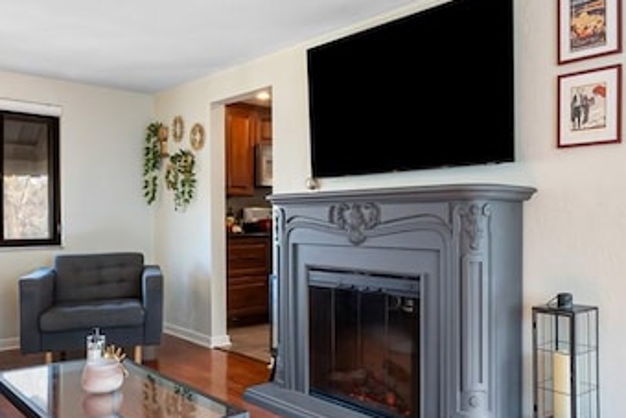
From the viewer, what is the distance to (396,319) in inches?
114

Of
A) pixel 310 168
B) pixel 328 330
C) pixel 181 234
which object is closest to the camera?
pixel 328 330

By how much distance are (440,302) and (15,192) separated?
3.92 metres

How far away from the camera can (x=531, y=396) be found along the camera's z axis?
2.63 meters

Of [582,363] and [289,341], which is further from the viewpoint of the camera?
[289,341]

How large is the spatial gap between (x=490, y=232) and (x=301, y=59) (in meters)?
2.04

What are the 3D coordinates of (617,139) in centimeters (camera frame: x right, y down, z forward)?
(128, -29, 235)

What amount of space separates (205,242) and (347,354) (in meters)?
2.18

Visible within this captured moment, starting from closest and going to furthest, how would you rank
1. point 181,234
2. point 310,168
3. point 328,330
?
point 328,330, point 310,168, point 181,234

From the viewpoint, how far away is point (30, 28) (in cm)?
376

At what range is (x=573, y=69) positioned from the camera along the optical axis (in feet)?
8.22

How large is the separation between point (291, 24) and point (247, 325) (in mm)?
3213

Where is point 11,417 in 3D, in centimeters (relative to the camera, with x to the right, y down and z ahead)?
(-161, 113, 320)

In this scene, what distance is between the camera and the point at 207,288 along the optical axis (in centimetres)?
494

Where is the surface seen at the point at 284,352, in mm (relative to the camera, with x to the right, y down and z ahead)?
(-163, 862, 3438)

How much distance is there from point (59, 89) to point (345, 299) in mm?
3387

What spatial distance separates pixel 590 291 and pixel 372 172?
1.40 m

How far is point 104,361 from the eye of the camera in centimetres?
236

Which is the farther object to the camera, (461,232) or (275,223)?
(275,223)

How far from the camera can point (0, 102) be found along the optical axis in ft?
15.8

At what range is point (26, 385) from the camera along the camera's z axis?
240cm

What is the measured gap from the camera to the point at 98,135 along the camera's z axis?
532 cm
